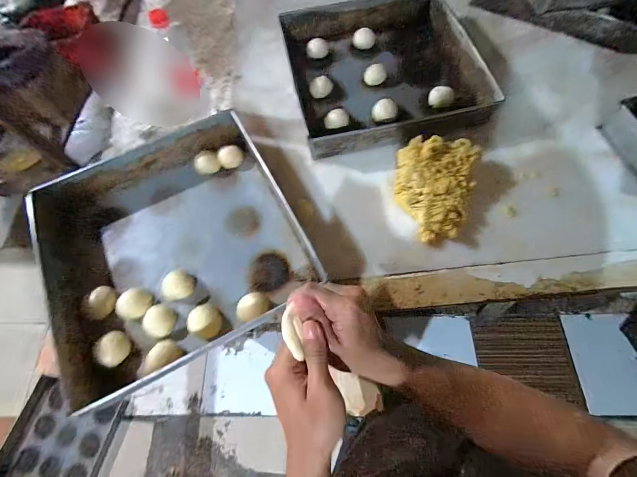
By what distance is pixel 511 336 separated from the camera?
1.490 meters

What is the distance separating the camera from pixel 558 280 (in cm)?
52.4

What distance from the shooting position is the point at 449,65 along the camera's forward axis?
71.3 cm

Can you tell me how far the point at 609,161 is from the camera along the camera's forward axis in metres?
0.631

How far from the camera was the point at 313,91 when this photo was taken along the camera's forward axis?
707 mm

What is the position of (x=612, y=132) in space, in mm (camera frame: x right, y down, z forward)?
(616, -224, 628)

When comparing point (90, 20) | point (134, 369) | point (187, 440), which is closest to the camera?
point (134, 369)

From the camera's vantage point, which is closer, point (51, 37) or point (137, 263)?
point (137, 263)

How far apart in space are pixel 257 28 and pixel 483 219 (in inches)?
31.76

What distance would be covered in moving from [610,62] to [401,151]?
0.572m

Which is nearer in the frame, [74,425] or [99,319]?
[99,319]

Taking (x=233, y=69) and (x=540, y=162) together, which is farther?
(x=233, y=69)

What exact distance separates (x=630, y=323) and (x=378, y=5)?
63.42 inches

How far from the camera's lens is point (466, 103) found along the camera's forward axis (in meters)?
0.676

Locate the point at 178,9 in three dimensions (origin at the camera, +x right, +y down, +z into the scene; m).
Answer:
(-0.417, -0.685, 0.894)

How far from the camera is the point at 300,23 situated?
0.744 m

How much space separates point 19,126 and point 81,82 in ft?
1.225

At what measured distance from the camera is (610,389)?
129.0 centimetres

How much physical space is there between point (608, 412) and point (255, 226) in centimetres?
168.8

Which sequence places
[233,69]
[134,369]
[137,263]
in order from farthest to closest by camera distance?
[233,69] → [137,263] → [134,369]

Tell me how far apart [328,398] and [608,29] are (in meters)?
1.020

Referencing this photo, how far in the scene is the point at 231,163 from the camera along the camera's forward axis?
63.6 cm

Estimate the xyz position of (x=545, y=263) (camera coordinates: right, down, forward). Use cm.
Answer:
(40.8, 4.5, 53.7)
